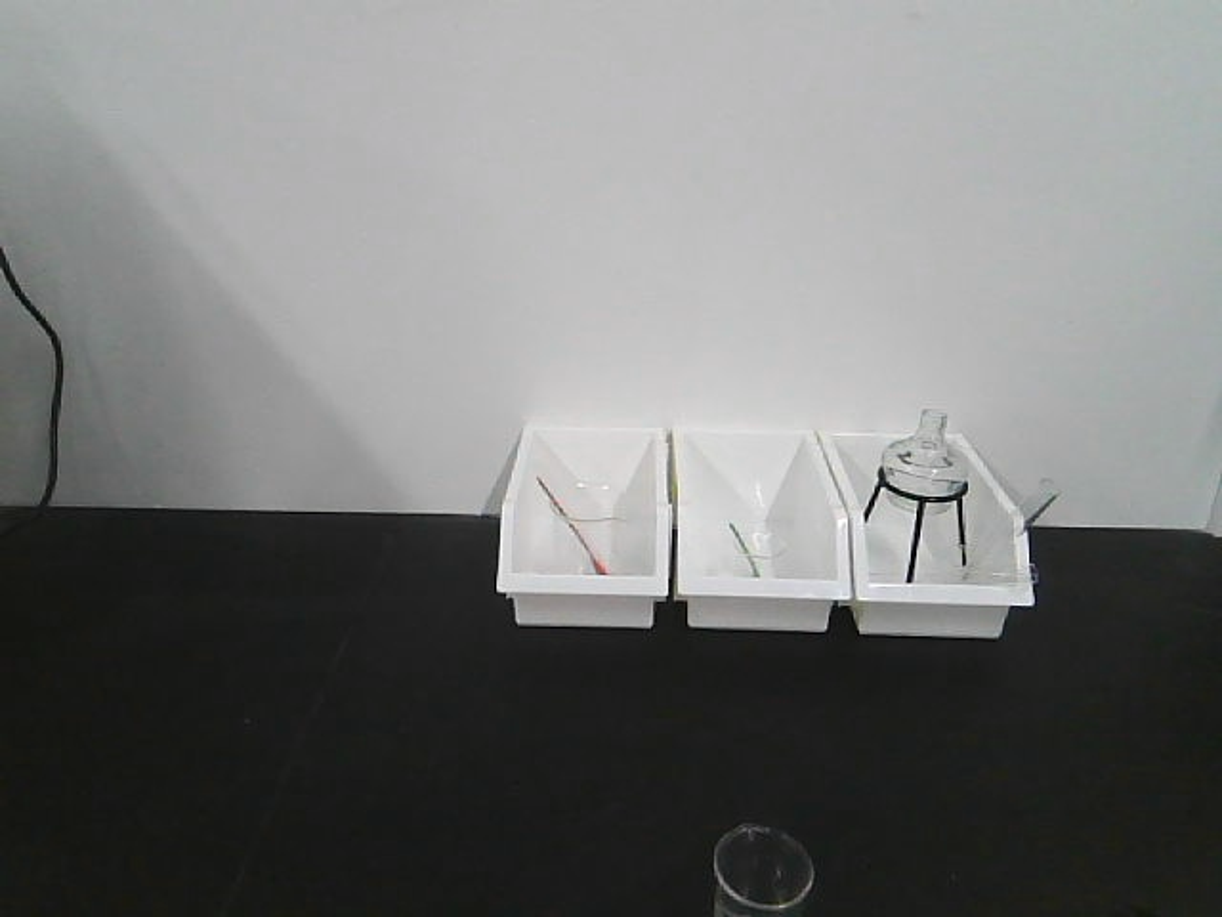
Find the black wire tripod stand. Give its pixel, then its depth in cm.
(959, 495), 94.5 cm
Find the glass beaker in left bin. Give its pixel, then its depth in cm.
(587, 511), 104.3 cm
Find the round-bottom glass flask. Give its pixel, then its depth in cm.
(919, 470), 92.0 cm
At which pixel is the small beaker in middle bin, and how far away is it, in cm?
(751, 560), 96.7 cm
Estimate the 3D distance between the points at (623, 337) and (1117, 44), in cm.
52.9
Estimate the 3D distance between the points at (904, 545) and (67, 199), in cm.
93.4
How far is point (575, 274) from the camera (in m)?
0.96
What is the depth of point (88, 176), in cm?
93.8
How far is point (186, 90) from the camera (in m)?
0.90
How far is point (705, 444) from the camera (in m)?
1.02
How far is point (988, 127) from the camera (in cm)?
89.6
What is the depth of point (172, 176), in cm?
93.9
